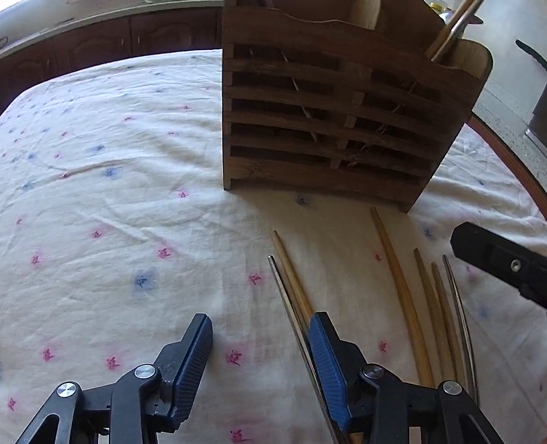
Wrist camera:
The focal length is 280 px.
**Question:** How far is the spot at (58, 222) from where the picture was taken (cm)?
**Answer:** 14.0 cm

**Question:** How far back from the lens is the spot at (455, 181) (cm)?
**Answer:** 23.9 cm

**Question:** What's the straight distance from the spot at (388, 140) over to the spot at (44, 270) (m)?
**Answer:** 0.215 m

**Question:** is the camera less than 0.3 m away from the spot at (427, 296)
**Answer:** Yes

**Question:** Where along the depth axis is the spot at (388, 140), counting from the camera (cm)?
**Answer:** 14.9 cm

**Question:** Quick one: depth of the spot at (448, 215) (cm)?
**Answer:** 20.1 cm

